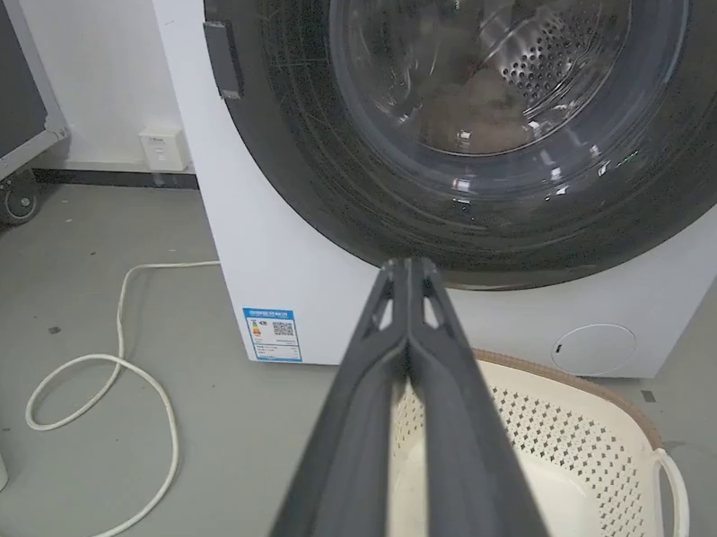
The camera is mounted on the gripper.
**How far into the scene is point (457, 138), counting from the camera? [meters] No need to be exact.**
Its depth is about 0.46 meters.

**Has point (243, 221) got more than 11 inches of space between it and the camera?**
yep

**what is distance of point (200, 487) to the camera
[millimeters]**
Its depth is about 586 millimeters.

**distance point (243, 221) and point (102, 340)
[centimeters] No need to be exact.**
It comes to 44 centimeters.

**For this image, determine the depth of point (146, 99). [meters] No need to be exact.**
Somewhere near 1.06 meters.

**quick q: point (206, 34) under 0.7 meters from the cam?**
yep

